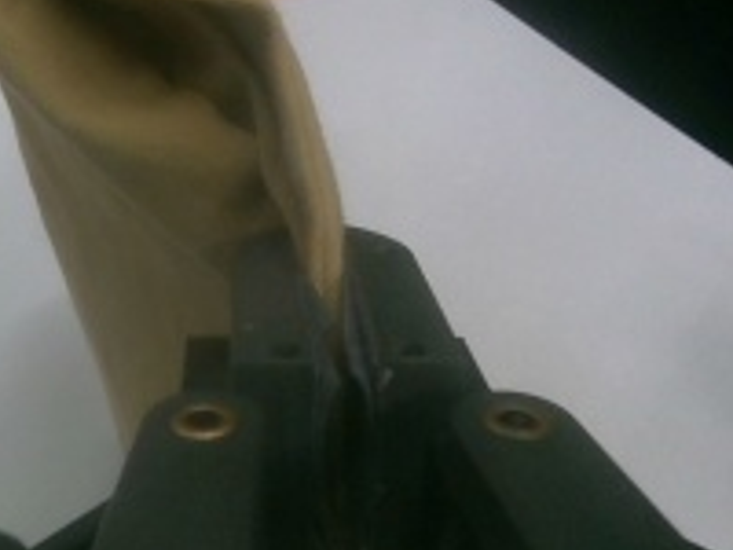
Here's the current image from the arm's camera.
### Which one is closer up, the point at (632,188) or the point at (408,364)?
point at (408,364)

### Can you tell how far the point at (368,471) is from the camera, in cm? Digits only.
8.3

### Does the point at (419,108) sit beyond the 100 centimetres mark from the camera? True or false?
False

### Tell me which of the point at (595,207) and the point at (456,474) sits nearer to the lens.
point at (456,474)

